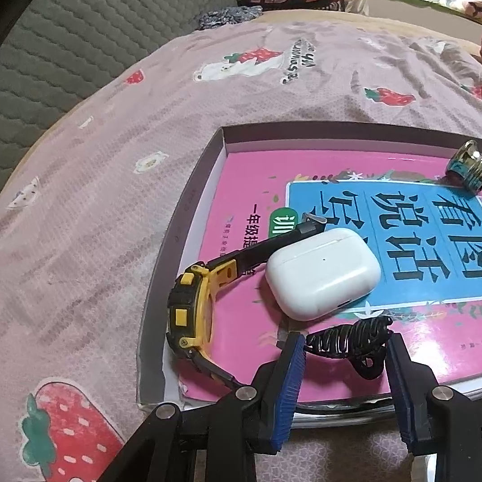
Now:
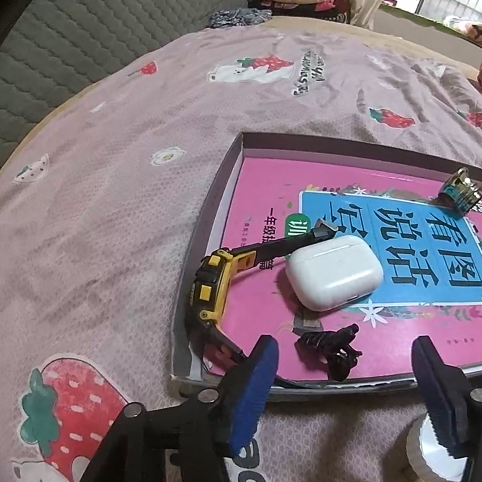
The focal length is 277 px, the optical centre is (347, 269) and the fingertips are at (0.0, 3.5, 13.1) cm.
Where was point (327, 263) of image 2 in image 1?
[311, 264]
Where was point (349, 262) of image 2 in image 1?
[338, 260]
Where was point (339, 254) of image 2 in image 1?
[324, 252]
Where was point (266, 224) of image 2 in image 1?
[248, 224]
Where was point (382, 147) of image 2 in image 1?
[379, 125]
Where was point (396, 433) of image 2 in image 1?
[400, 459]
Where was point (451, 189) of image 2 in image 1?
[459, 166]
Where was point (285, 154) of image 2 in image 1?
[271, 144]
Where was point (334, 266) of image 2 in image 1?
[319, 267]
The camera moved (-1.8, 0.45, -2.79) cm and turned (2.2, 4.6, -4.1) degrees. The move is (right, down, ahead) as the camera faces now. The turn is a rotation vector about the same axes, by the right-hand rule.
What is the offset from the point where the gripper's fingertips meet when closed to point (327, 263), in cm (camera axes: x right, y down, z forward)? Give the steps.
Match in image 1: (311, 264)
Lens distortion: small
Corrected for the turn = (311, 264) rotated by (-2.2, -4.6, 4.1) degrees = (288, 271)
Parallax in x = 288 - 327 = -39 px
Pixels from centre = 288 - 347 = -59 px
Depth = (focal length * move right - pixels from centre * move ahead) / parallax = (277 * (-1.8) - (-59) * (-2.79)) / (-39) = (-498.6 - 164.61) / (-39) = -663.21 / (-39) = 17.0 cm
Right of the camera = (x - centre x) * depth / focal length = (327 - 347) * 17.0 / 277 = -1.2 cm
Down from the camera = (y - centre y) * depth / focal length = (263 - 269) * 17.0 / 277 = -0.4 cm
Offset = (right, down, depth) - fingertips = (-1.2, -0.4, 17.0) - (0.0, 3.5, 13.1) = (-1.2, -3.9, 3.9) cm
Between the fingers? no
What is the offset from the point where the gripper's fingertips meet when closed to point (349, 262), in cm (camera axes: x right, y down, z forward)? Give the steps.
Match in image 1: (338, 260)
Lens distortion: small
Corrected for the turn = (338, 260) rotated by (-2.2, -4.6, 4.1) degrees = (316, 269)
Parallax in x = 316 - 349 = -33 px
Pixels from centre = 316 - 347 = -31 px
Depth = (focal length * move right - pixels from centre * move ahead) / parallax = (277 * (-1.8) - (-31) * (-2.79)) / (-33) = (-498.6 - 86.49) / (-33) = -585.09 / (-33) = 17.7 cm
Right of the camera = (x - centre x) * depth / focal length = (349 - 347) * 17.7 / 277 = 0.1 cm
Down from the camera = (y - centre y) * depth / focal length = (262 - 269) * 17.7 / 277 = -0.4 cm
Offset = (right, down, depth) - fingertips = (0.1, -0.4, 17.7) - (0.0, 3.5, 13.1) = (0.1, -3.9, 4.6) cm
Between the fingers? no
